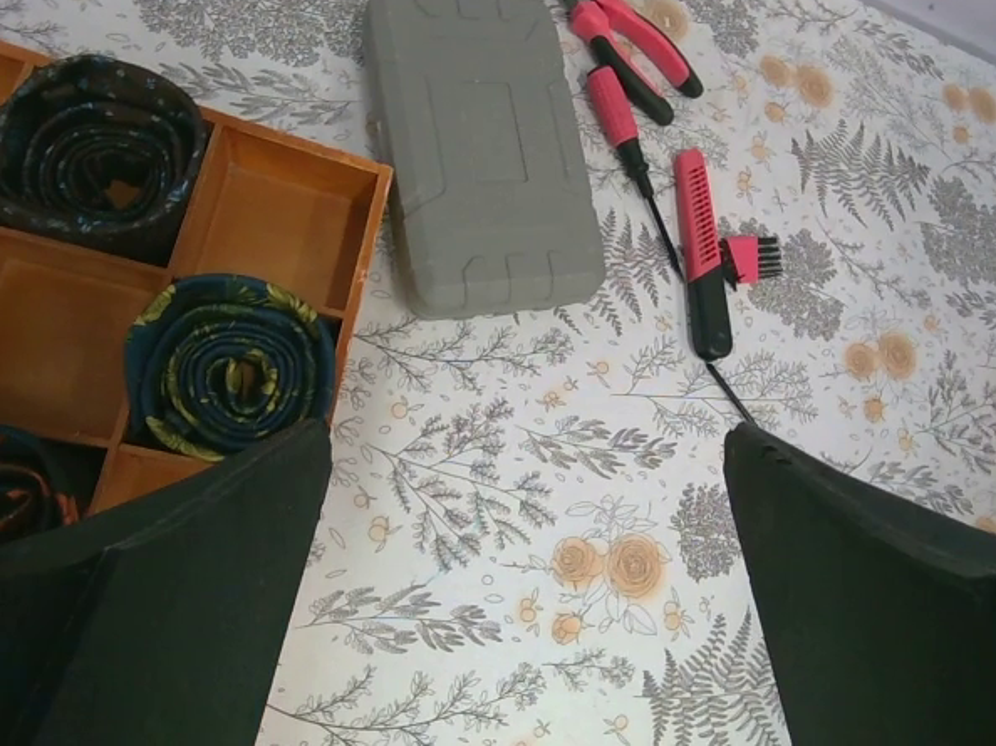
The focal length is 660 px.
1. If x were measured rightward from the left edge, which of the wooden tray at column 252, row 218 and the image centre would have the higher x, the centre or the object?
The centre.
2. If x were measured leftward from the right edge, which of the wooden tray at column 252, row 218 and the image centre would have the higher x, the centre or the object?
The object.
